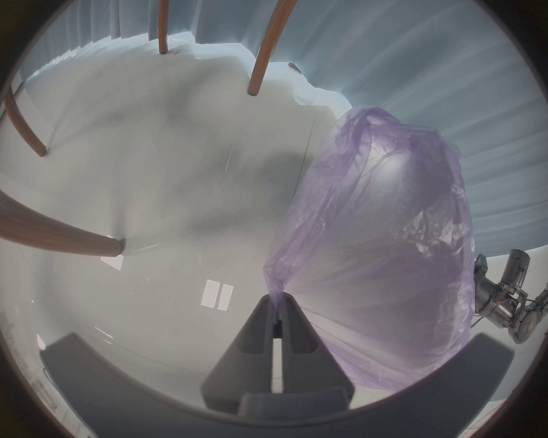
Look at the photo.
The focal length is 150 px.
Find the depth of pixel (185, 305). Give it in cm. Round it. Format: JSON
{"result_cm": 18}
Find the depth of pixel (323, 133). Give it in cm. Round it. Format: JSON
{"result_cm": 35}
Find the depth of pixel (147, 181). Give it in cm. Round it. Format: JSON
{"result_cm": 19}
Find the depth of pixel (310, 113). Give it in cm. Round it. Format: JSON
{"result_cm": 35}
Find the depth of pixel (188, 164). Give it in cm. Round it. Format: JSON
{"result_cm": 22}
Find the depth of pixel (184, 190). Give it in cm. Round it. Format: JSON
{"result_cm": 21}
